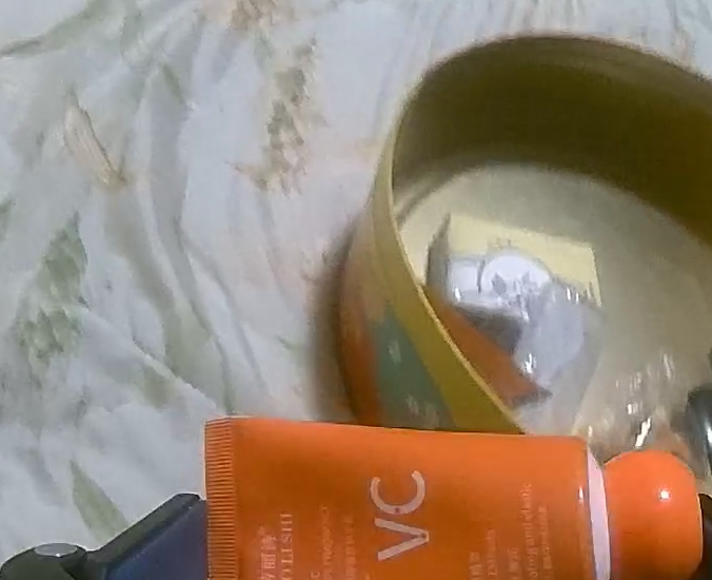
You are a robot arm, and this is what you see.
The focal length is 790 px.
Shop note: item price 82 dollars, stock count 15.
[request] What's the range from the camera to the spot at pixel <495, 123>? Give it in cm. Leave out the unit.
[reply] 39.4
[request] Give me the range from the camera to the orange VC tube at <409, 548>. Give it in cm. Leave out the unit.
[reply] 12.9
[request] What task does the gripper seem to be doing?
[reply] Handling the tube near the round container
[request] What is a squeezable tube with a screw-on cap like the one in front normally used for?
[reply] It is used to hold and squeeze out a cream or gel.
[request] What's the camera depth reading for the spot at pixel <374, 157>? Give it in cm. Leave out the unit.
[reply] 38.7
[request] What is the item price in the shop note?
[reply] 82 dollars
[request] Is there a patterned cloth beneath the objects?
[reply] Yes, there is.
